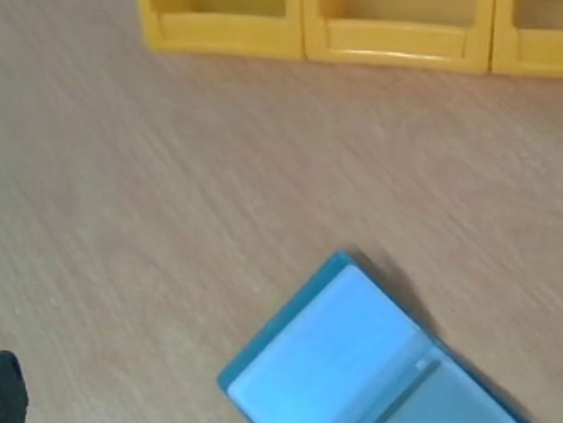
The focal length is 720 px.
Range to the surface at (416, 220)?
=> About 43.0 centimetres from the camera.
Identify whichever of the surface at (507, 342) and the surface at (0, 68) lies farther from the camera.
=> The more distant is the surface at (0, 68).
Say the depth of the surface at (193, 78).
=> Maybe 51.9 centimetres.
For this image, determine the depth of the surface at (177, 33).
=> Estimated at 49.4 centimetres.
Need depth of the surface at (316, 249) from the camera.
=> About 44.2 centimetres from the camera.
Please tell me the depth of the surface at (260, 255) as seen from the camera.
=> It's about 45.1 centimetres away.
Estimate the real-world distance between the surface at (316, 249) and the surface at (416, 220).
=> Roughly 6.3 centimetres.
